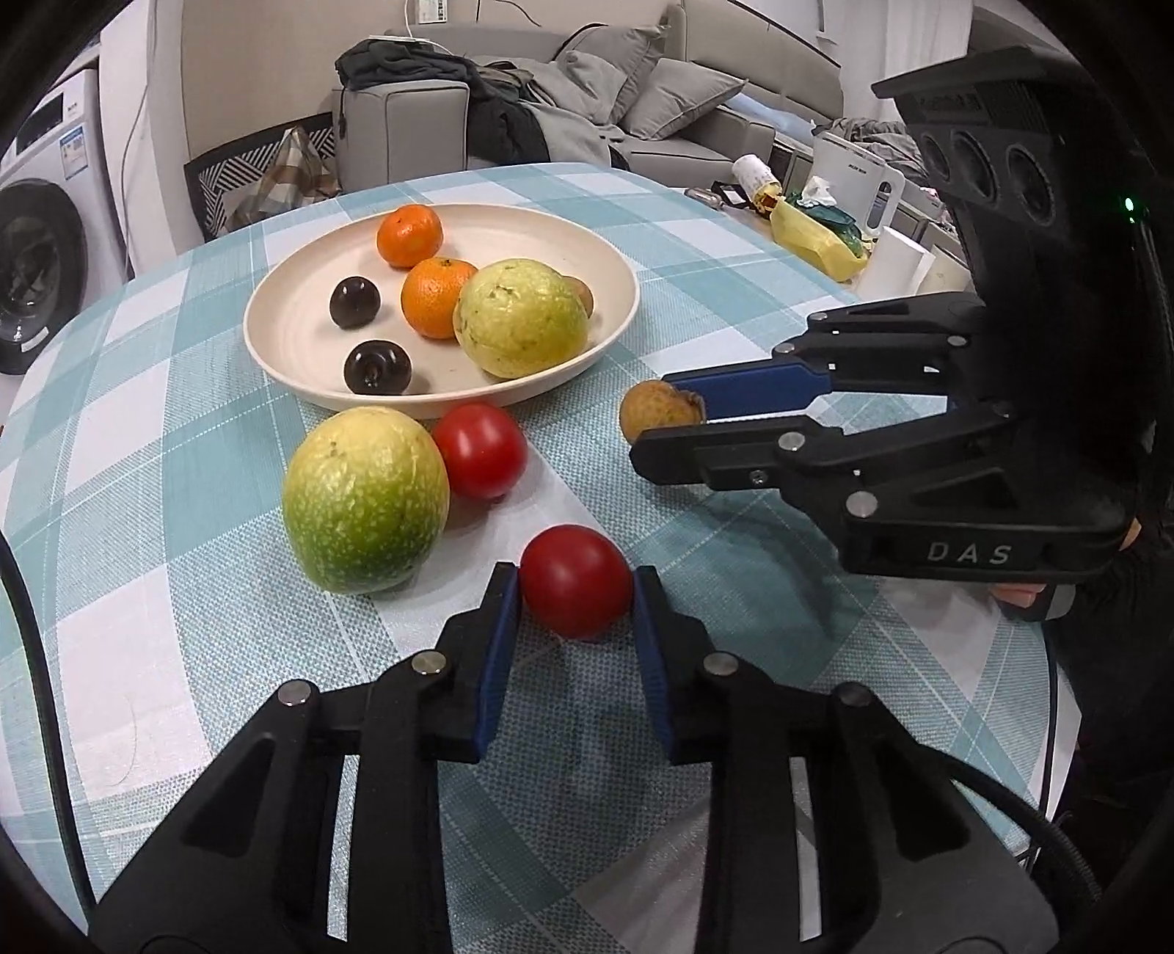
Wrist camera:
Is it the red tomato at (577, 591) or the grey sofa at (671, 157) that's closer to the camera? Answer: The red tomato
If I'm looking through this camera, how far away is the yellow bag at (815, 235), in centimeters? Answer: 52.6 centimeters
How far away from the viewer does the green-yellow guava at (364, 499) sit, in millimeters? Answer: 97 millimeters
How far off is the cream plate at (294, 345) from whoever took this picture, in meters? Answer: 0.182 meters
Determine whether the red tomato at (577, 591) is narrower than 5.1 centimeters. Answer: Yep
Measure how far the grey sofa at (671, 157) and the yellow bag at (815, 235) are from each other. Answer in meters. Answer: 0.778 meters
